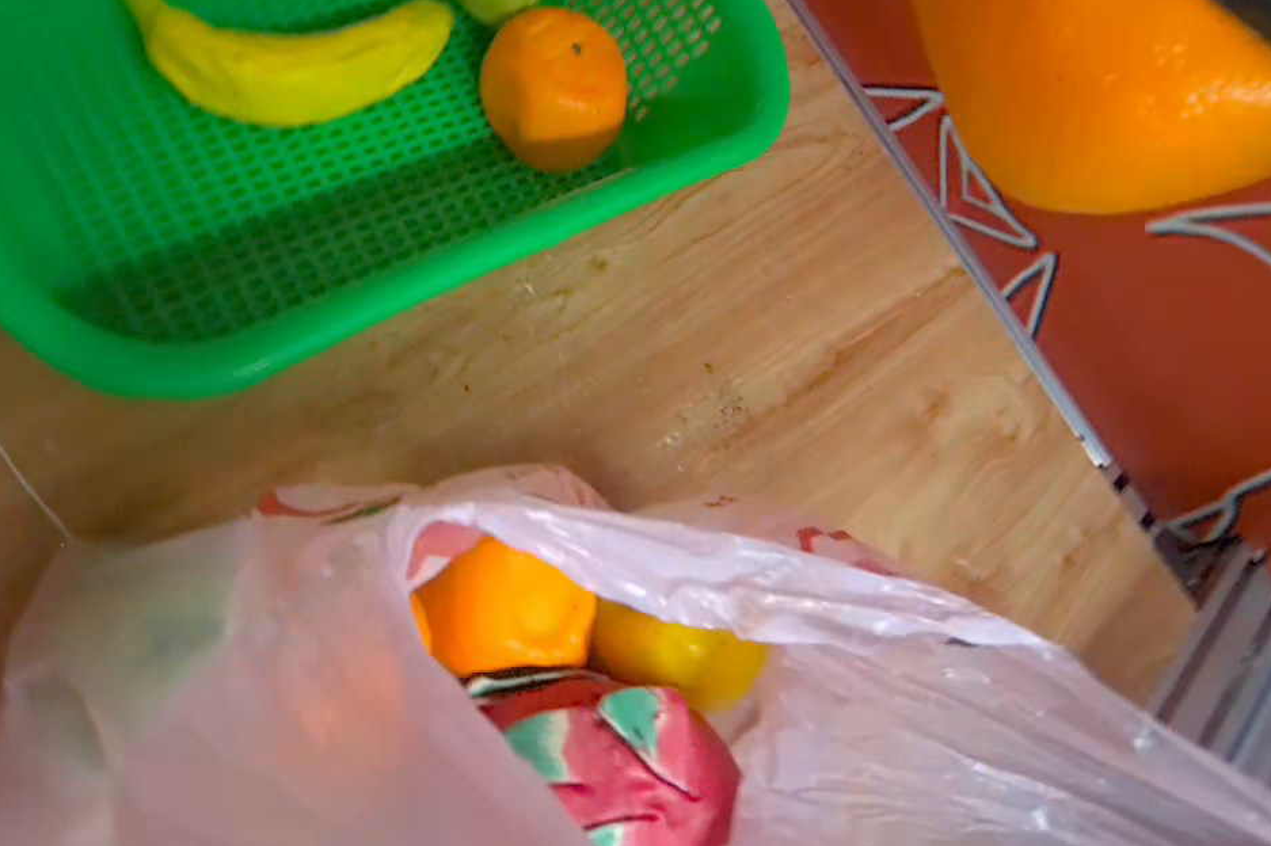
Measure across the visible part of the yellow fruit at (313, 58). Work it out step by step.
Physical span ≈ 13.1 cm
Edge pixels: (143, 41), (427, 70)
Span in pixels = √((427 - 143)² + (70 - 41)²) = 285 px
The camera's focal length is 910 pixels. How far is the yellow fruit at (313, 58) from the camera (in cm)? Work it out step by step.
Depth = focal length · physical span / span in pixels = 910 · 13.1 / 285 = 41.8 cm
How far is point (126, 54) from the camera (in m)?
0.419
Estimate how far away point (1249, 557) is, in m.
0.630
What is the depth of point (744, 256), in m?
0.540
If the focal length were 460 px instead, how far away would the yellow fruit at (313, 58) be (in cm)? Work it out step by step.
Depth = focal length · physical span / span in pixels = 460 · 13.1 / 285 = 21.1 cm
